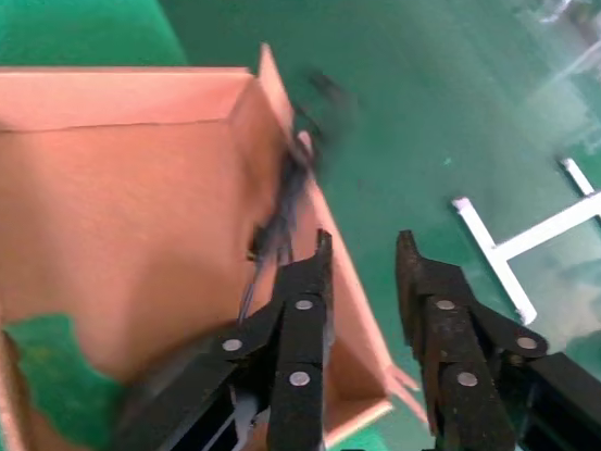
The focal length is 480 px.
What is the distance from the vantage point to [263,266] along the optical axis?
37.2 centimetres

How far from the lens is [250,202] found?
405mm

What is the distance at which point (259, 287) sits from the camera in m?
0.369

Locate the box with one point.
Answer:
(99, 209)

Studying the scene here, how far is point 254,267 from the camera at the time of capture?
0.379m
